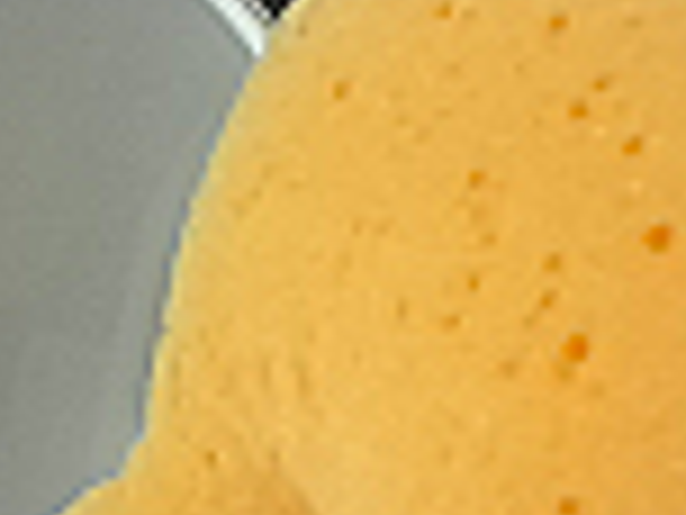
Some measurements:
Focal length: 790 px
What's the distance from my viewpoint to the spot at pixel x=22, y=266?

36.9 cm.

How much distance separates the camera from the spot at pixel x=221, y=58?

37.3 cm.

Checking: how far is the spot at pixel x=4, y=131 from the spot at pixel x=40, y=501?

18.1 cm.

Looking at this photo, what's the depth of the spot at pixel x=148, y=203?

38.4 cm.

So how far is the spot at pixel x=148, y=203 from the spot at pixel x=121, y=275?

3.8 cm.

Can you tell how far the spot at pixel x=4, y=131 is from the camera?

35.1 cm.

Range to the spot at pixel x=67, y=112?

35.9 cm.

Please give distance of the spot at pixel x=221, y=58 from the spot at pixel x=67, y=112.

7.3 cm.

